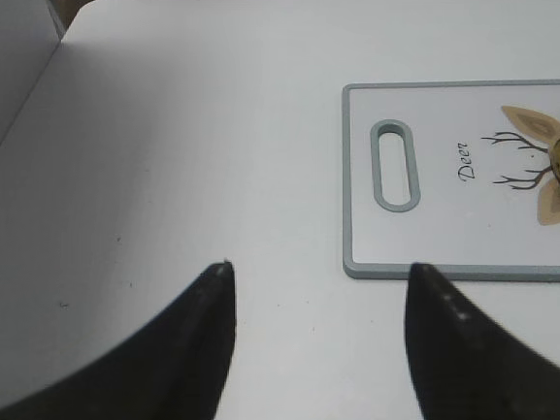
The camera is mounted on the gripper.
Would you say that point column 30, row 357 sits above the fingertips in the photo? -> No.
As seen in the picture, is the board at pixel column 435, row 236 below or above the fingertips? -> The board at pixel column 435, row 236 appears above the fingertips in the picture.
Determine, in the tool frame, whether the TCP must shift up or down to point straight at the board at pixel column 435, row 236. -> Go down.
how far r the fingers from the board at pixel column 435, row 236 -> Looks like 28.9 cm.
